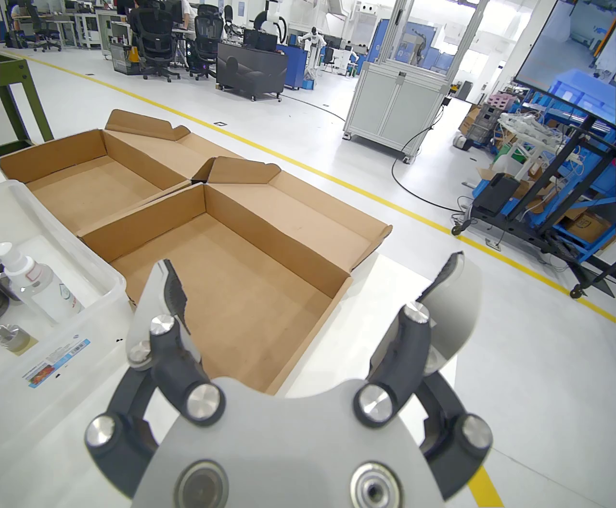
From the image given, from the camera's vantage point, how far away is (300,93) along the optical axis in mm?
4523

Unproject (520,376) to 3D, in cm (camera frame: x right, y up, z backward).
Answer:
(103.2, -62.0, -98.0)

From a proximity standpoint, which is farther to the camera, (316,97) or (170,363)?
(316,97)

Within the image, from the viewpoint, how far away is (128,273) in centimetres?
35.1

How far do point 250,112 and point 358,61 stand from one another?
5.812 meters

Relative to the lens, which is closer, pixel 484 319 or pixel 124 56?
pixel 484 319

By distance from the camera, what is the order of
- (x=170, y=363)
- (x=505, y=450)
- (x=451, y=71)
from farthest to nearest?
(x=451, y=71) → (x=505, y=450) → (x=170, y=363)

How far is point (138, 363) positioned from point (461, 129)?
537.9cm

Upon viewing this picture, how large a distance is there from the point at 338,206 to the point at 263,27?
3824 millimetres

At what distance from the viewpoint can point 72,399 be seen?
0.770 feet

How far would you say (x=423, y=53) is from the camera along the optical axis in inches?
94.19

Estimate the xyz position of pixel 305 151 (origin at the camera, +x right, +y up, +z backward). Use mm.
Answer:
(42, 955, -2359)

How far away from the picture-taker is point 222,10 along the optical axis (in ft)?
10.647

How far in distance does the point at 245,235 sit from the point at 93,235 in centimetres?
22.8

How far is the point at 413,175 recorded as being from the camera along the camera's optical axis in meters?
2.408

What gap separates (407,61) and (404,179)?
139.4 centimetres

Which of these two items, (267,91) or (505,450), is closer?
(505,450)

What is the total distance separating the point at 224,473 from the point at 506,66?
6837 mm

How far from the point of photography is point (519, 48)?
3.857 meters

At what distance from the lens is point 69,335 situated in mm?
211

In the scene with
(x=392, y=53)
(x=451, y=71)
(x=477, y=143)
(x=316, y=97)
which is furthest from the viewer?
(x=316, y=97)

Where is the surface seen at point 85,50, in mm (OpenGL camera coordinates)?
(-4548, 4122, -4332)

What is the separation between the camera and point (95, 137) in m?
0.517
